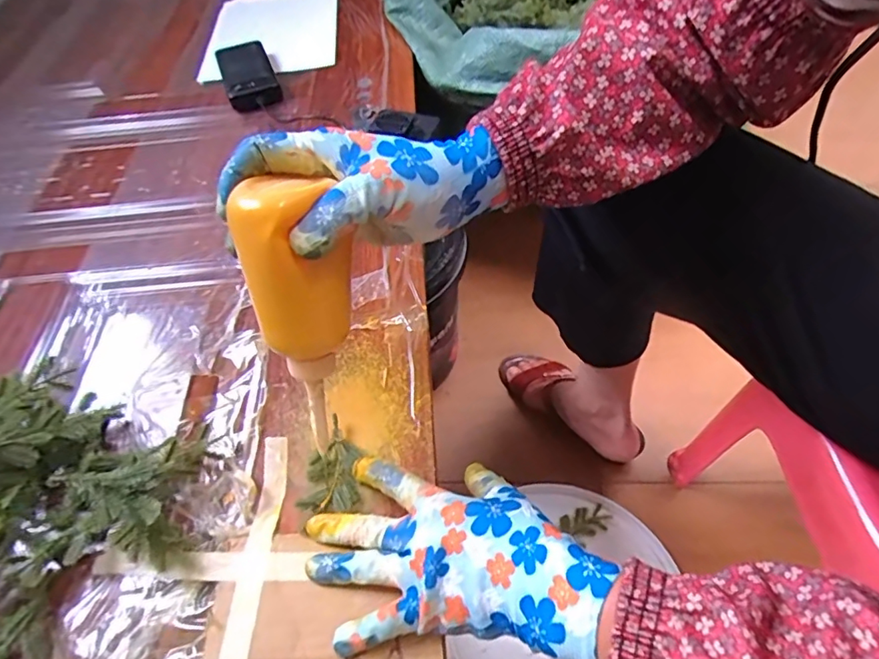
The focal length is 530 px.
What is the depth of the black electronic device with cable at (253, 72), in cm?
77.4
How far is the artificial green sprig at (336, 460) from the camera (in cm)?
40.2
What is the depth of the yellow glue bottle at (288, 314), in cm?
32.0
